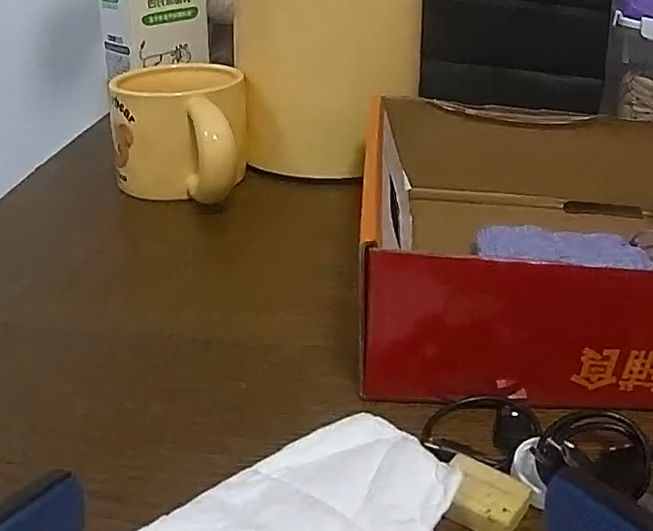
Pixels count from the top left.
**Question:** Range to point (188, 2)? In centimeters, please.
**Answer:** Around 56.5 centimeters.

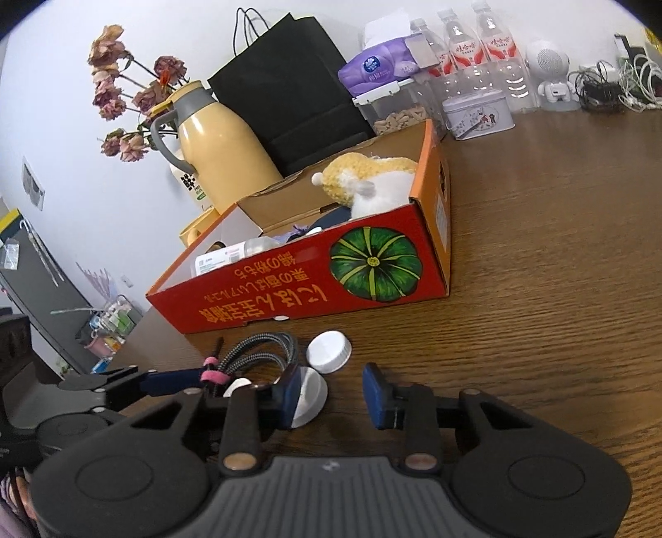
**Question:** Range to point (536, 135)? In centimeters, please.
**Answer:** Around 30.9 centimeters.

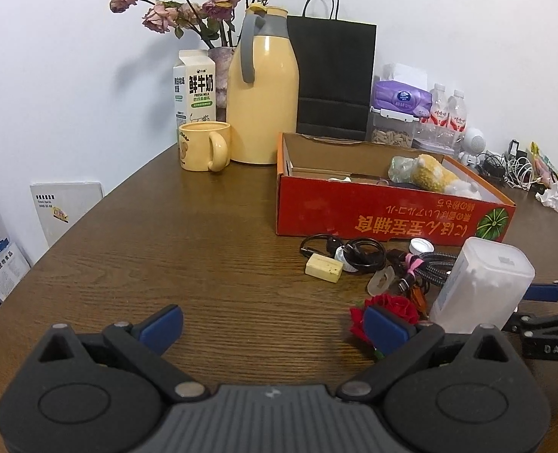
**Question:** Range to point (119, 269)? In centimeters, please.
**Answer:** Around 24.8 centimeters.

